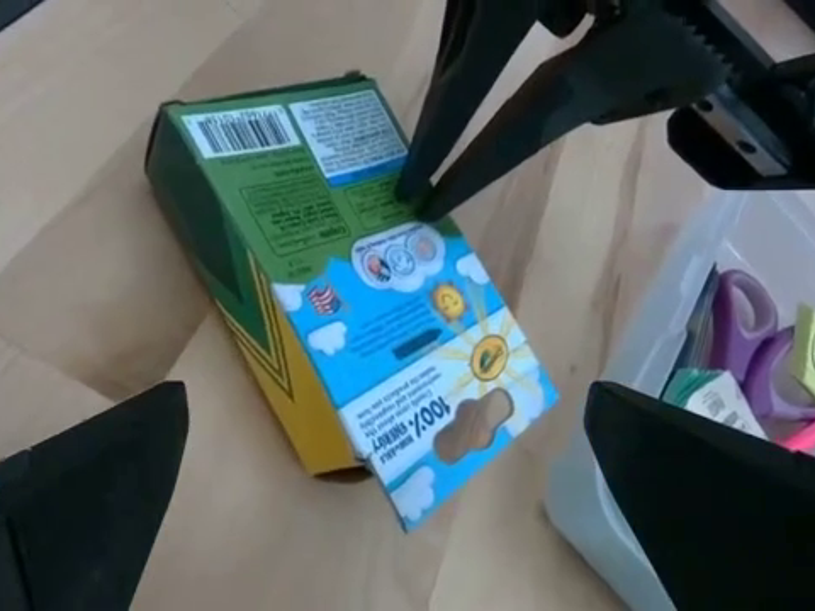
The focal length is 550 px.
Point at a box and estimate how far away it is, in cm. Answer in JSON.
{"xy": [404, 382], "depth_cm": 13.8}
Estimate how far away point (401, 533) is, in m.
0.156
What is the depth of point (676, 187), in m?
0.290
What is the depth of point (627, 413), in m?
0.094
